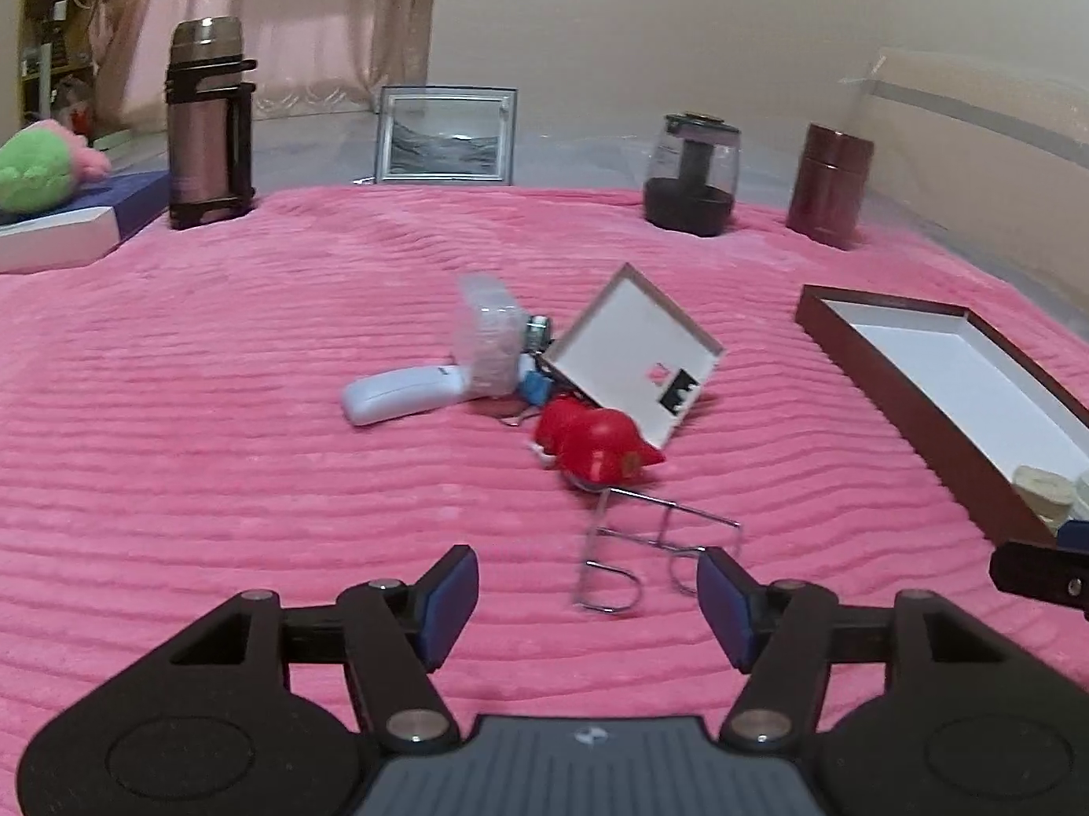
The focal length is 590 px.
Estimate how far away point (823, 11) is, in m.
1.30
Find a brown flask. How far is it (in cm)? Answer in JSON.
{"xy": [207, 126], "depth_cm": 56.7}
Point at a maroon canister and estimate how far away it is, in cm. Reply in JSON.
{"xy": [831, 184], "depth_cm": 78.1}
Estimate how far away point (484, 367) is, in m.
0.35
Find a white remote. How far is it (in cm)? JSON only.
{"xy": [401, 393], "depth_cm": 34.2}
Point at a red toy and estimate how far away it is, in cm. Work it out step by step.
Position in the image: (594, 445)
Opposite edges: (580, 485), (614, 410)
Apparent size = √((614 - 580)² + (485 - 410)²) = 82 px
Actual size ≈ 4.4 cm
Depth = focal length · actual size / apparent size = 590 · 4.4 / 82 = 31.7 cm
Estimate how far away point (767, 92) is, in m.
1.42
